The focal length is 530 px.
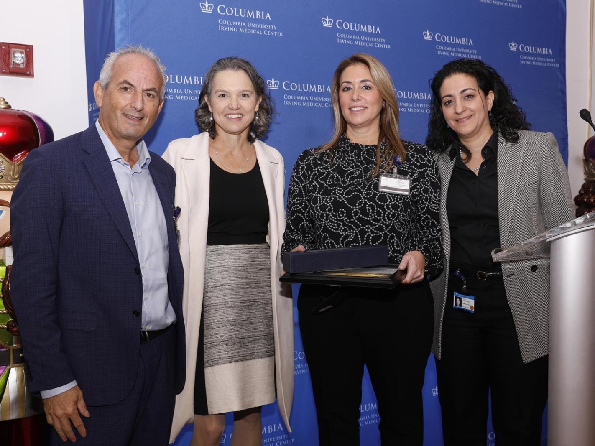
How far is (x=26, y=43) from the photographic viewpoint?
279cm

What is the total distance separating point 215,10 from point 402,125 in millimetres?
1366

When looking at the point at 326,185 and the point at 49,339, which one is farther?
the point at 326,185

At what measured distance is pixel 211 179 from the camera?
7.52 ft

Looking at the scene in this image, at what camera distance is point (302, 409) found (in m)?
3.15

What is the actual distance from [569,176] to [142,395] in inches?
143

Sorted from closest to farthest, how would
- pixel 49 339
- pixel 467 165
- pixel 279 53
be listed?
pixel 49 339 → pixel 467 165 → pixel 279 53

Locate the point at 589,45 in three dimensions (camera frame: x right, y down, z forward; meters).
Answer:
(2.34, -1.42, 4.26)

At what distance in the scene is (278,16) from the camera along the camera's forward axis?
3.02m

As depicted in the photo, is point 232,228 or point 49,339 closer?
point 49,339

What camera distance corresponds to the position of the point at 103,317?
5.53 ft

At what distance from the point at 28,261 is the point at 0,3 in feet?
6.06

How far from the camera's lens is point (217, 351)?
2290 mm

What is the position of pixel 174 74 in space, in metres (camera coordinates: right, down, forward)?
(-0.64, -0.77, 2.74)

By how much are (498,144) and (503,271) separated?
595 mm

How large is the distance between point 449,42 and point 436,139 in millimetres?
1264

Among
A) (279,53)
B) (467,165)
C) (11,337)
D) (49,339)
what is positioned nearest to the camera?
(49,339)

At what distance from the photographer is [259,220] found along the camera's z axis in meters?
2.35

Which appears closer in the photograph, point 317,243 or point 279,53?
point 317,243

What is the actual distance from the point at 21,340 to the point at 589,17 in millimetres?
4579

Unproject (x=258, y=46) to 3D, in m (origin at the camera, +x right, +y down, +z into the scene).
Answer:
(-0.22, -0.99, 2.97)

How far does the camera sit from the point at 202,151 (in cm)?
231

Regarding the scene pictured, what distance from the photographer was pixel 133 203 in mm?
1820
